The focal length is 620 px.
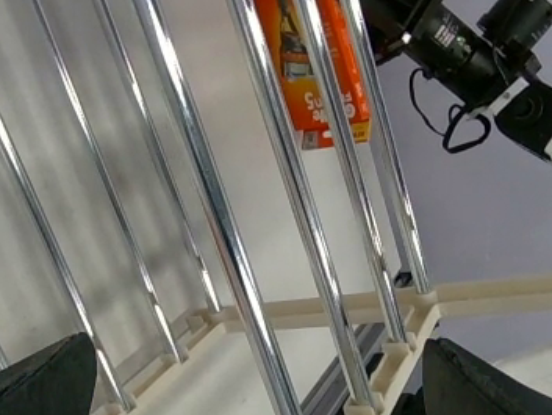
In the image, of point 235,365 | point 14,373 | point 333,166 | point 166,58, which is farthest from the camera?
point 333,166

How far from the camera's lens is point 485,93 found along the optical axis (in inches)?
23.83

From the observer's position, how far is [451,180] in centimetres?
87.3

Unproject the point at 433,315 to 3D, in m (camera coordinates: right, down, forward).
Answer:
(0.093, 0.063, 0.356)

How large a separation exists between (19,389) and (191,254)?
364mm

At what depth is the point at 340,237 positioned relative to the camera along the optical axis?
71.1 centimetres

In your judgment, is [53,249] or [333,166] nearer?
[53,249]

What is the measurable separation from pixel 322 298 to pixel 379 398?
0.191 feet

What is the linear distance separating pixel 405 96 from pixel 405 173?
0.108 meters

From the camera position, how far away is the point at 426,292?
14.42 inches

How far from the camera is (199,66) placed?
53.3cm

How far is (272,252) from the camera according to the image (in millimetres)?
584

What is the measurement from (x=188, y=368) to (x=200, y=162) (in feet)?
0.809

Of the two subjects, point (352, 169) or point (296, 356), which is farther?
point (296, 356)

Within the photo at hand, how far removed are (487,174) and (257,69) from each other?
0.671 metres

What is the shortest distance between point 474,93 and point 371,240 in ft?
1.160

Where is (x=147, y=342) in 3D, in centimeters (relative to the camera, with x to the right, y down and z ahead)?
(-9.0, 9.5, 42.6)

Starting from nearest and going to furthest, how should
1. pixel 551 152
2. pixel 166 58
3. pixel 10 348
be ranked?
pixel 166 58
pixel 10 348
pixel 551 152

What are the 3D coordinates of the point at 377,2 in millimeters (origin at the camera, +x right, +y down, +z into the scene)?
(90, -180, 567)

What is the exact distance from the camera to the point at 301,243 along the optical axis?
2.069 ft

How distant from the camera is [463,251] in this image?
89.7cm

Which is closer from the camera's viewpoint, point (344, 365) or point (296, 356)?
point (344, 365)

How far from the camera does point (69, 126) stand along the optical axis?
0.403 metres
